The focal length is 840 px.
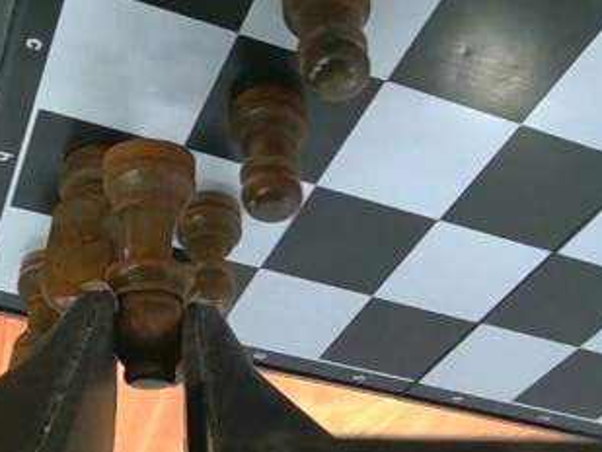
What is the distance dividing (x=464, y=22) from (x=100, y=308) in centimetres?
8.6

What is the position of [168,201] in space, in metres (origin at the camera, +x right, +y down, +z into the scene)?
(-0.024, -0.004, 0.151)

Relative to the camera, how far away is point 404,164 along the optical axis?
187 mm

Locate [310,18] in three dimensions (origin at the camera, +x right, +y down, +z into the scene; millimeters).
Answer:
(1, -35, 142)

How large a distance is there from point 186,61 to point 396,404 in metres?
0.173

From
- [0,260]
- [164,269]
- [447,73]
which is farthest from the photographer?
[0,260]

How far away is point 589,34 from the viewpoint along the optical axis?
165 millimetres

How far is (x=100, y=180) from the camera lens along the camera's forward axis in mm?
172

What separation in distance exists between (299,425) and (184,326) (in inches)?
1.82

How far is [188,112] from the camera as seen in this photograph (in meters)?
0.171

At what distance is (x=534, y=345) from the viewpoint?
24.3cm

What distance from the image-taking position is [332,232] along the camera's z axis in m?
0.202

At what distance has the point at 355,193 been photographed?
193mm

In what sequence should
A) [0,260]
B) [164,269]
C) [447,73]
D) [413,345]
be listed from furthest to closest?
[413,345]
[0,260]
[447,73]
[164,269]

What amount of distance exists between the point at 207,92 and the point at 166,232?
0.113 ft

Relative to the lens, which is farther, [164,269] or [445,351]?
[445,351]

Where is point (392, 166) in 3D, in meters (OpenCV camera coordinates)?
(0.019, -0.013, 0.187)

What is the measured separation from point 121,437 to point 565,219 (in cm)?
18.1

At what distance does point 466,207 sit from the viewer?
0.653ft

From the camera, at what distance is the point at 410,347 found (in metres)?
0.241

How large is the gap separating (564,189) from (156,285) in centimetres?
10.1
